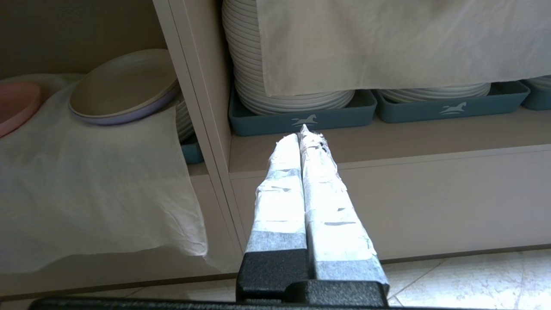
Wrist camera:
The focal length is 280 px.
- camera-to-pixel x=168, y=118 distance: 39.6 cm
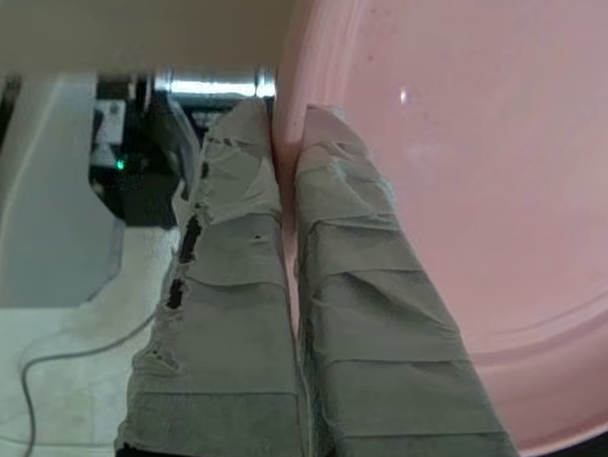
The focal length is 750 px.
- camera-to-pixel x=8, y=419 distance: 142.6 cm
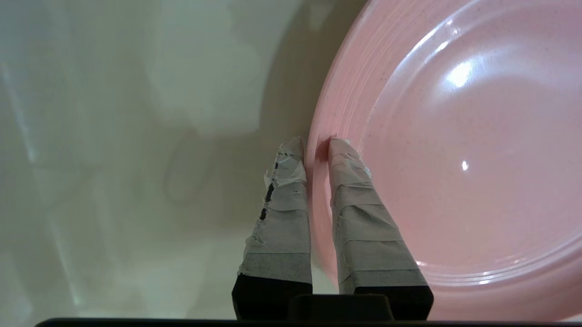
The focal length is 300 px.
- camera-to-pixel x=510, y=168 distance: 17.6 cm
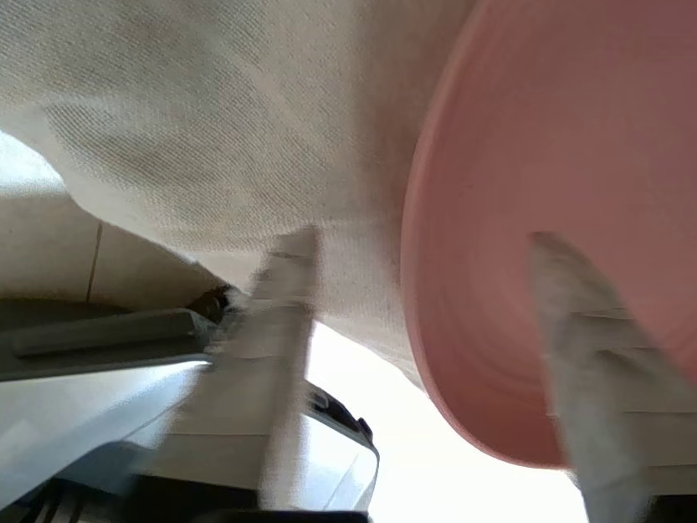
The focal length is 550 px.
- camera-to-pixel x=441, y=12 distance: 12.2 cm
